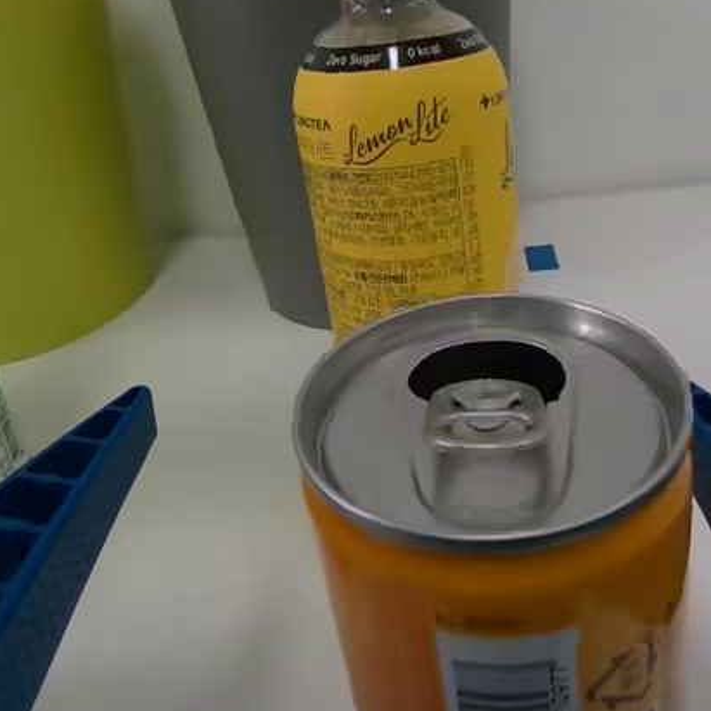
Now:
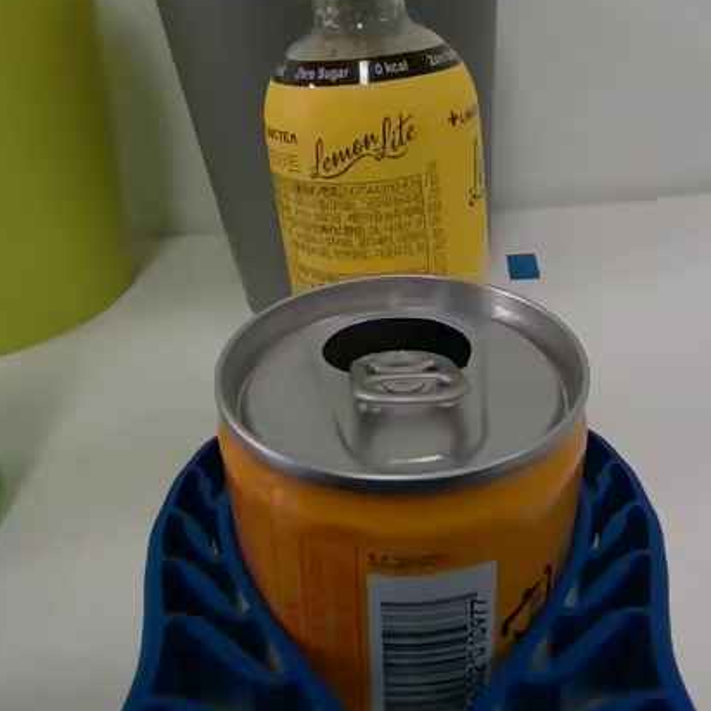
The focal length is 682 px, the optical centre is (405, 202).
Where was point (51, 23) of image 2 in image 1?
[66, 25]
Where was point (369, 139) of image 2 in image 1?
[403, 123]
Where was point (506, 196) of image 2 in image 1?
[520, 188]
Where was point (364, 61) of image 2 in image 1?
[394, 46]
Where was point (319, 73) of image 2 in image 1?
[350, 59]
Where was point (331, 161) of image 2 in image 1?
[365, 147]
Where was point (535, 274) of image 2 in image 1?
[554, 265]
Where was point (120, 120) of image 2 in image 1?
[133, 122]
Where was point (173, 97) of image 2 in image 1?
[186, 98]
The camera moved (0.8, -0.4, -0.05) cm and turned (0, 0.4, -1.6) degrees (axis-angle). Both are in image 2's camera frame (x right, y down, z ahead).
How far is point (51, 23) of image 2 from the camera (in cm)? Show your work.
Match in image 1: (66, 25)
Lens distortion: small
Without the rotation = (66, 25) rotated by (0, -0.4, 1.6) degrees = (65, 15)
Shift in x = 65 - 51 = 14 px
Pixels from centre = 65 - 405 = -340 px
Depth = (focal length * move right - pixels from centre * move ahead) / shift = (682 * 0.8 - (-340) * (-0.05)) / 14 = (545.6 - 17) / 14 = 528.6 / 14 = 37.8 cm
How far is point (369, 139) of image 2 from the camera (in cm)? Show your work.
Match in image 1: (403, 123)
Lens distortion: small
Without the rotation = (403, 123) rotated by (0, -0.4, 1.6) degrees = (400, 123)
Shift in x = 400 - 369 = 31 px
Pixels from centre = 400 - 405 = -5 px
Depth = (focal length * move right - pixels from centre * move ahead) / shift = (682 * 0.8 - (-5) * (-0.05)) / 31 = (545.6 - 0.25) / 31 = 545.35 / 31 = 17.6 cm
